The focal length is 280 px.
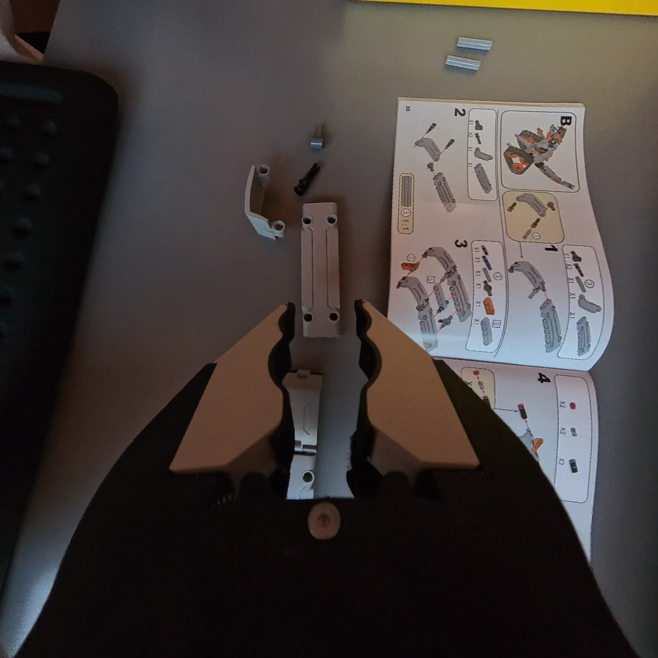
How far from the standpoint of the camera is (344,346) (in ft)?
0.576

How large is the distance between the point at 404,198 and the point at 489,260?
2.60 inches

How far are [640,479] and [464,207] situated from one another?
7.40 inches

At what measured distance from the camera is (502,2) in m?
0.196

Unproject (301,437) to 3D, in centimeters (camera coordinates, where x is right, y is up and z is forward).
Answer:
(-1.5, -6.1, 15.5)

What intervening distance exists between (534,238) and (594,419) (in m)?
0.111

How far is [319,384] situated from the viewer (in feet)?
0.524

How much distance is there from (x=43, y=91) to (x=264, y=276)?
0.624ft

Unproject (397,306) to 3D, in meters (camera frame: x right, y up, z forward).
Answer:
(0.040, 0.013, 0.161)

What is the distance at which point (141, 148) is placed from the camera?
0.199 metres

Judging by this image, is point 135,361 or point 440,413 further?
point 135,361

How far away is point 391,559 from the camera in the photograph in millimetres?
45

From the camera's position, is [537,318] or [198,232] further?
[198,232]

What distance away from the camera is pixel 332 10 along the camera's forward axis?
207 millimetres

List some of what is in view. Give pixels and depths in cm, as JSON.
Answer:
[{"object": "small grey connector", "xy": [318, 138], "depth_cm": 18.7}, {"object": "black pin", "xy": [306, 179], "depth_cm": 18.4}, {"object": "open instruction booklet", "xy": [498, 231], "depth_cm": 17.0}]

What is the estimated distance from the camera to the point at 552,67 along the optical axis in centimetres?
19.3

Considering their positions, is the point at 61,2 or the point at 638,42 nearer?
the point at 638,42

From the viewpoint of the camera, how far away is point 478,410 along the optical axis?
76mm
